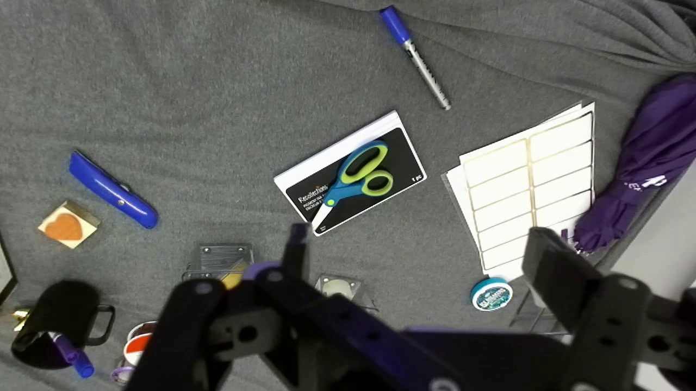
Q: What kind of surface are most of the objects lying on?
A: A wrinkled grey cloth
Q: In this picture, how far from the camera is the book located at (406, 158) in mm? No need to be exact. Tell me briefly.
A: It's about 581 mm away.
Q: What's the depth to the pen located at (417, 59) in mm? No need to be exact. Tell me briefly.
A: The camera is 507 mm from the pen located at (417, 59).
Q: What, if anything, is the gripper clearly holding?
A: Nothing that can be seen
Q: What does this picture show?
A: A dark robot gripper is above a grey cloth with scattered items, including scissors on a black-and-white pack, a blue-capped marker, label sheets, a folded purple umbrella, a round teal tin and a black mug.
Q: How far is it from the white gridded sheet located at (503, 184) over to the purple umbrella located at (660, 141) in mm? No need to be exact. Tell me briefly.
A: That's roughly 236 mm.
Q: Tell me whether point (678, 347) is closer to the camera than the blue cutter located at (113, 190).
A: Yep.
